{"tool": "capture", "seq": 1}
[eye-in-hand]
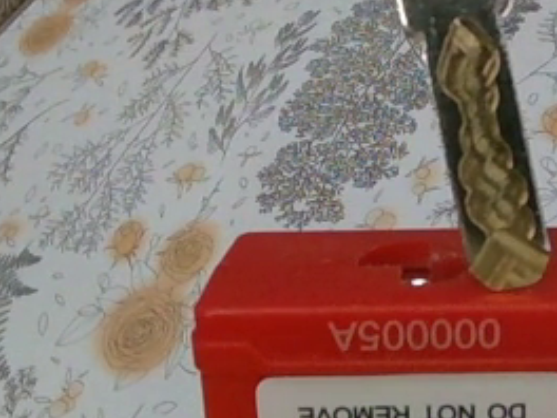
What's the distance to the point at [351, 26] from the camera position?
45.6 cm
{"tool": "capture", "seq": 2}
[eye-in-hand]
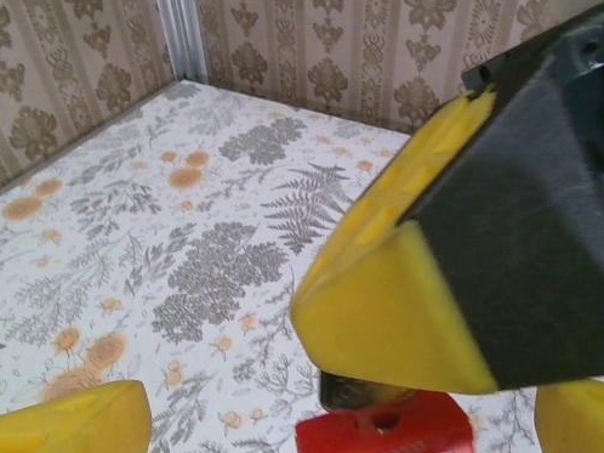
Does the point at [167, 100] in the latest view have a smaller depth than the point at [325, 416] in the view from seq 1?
no
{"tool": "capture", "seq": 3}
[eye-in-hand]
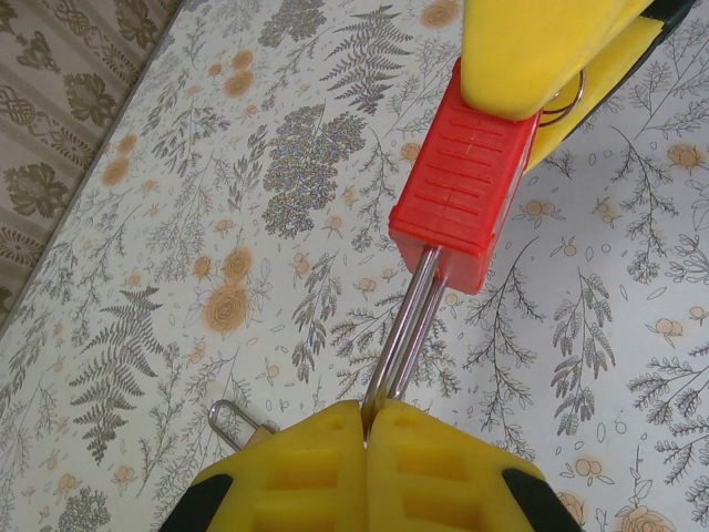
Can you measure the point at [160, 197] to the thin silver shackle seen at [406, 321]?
45.2 cm
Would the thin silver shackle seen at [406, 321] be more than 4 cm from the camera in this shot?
yes
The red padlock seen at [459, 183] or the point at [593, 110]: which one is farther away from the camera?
the point at [593, 110]
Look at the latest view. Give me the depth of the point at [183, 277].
41.0 cm
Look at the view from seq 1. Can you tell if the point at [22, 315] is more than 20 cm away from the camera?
yes
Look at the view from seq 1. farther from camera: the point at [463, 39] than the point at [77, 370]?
no
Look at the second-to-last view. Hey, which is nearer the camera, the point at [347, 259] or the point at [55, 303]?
the point at [347, 259]
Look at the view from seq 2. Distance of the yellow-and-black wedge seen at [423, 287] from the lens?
7.8 cm
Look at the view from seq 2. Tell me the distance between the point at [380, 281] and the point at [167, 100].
71.6 cm
